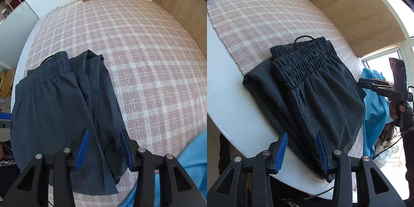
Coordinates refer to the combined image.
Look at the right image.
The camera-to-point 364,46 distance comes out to 46.2 centimeters.
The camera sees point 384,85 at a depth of 30.6 centimeters.
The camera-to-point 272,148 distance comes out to 8.1 centimeters.
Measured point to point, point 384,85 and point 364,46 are 31.6 centimeters apart.
